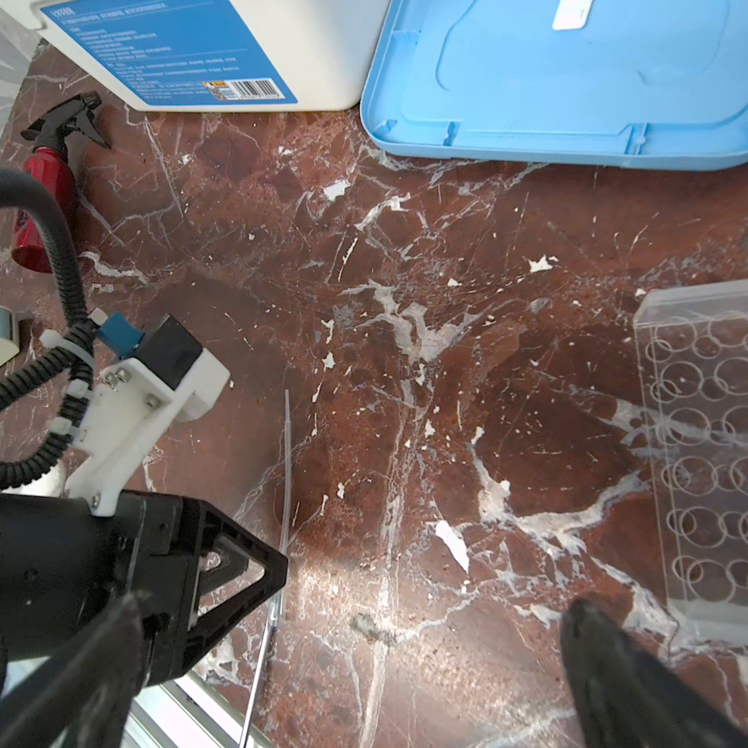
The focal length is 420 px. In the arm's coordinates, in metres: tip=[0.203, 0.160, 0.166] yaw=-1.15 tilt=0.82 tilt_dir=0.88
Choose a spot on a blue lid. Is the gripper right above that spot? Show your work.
Blue lid: at (682, 84)
Where the gripper would land: (463, 540)
Error right in the image ≈ 0.135 m
Error up in the image ≈ 0.224 m
Image right, in the arm's axes = (cos(yaw), sin(yaw)) = (cos(-1.15), sin(-1.15)) = (0.408, -0.913)
Image up, in the arm's axes = (-sin(yaw), cos(yaw)) = (0.913, 0.408)
Move = error right × image right + error up × image up = 0.135 × (0.408, -0.913) + 0.224 × (0.913, 0.408) = (0.260, -0.032) m
Target = tip + move = (0.203, 0.160) + (0.260, -0.032) = (0.463, 0.128) m
Length of the move = √(0.260² + (-0.032)²) = 0.262 m
Lined up (within 0.02 m)? 0.262 ≥ 0.02, so no
